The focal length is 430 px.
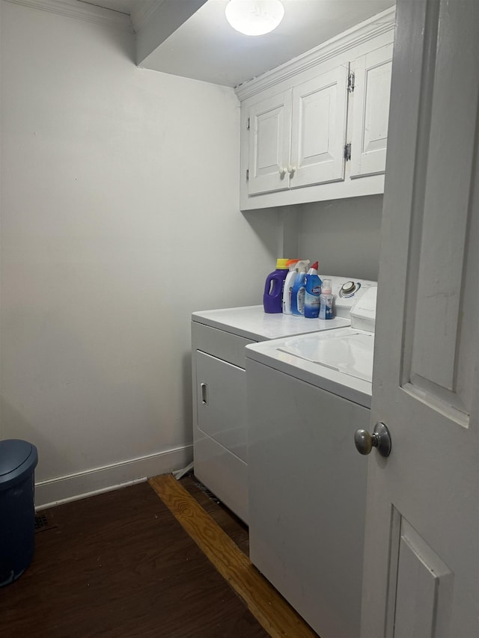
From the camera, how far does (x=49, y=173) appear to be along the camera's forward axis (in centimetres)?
194

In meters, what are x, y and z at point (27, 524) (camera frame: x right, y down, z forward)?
(-0.84, 0.81, 1.69)

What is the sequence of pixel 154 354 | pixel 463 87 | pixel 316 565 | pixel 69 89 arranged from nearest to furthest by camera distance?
1. pixel 463 87
2. pixel 316 565
3. pixel 69 89
4. pixel 154 354

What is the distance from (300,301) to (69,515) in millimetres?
1524

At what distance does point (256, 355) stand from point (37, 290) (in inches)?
43.9

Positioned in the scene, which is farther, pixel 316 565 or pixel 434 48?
pixel 316 565

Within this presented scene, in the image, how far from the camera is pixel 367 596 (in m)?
0.85

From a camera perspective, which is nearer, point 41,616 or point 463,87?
point 463,87

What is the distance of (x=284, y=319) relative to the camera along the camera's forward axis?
2.09 metres

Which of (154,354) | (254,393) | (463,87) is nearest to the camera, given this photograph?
(463,87)

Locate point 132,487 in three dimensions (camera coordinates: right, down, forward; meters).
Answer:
(-0.58, 0.91, 2.31)

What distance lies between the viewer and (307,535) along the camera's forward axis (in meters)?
1.38

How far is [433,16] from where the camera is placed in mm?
594

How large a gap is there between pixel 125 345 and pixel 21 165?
96 centimetres

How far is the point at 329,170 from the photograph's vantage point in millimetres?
1846

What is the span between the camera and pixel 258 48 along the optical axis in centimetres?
186

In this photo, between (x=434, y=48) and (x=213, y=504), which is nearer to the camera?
(x=434, y=48)

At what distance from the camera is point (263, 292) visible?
8.19 ft

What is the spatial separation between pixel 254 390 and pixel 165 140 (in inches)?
55.1

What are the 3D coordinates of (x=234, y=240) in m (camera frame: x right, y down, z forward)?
(-0.03, -0.46, 2.49)

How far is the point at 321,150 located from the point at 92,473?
1.93m

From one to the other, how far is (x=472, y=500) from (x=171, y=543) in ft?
5.42

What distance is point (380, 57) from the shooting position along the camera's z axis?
5.18ft
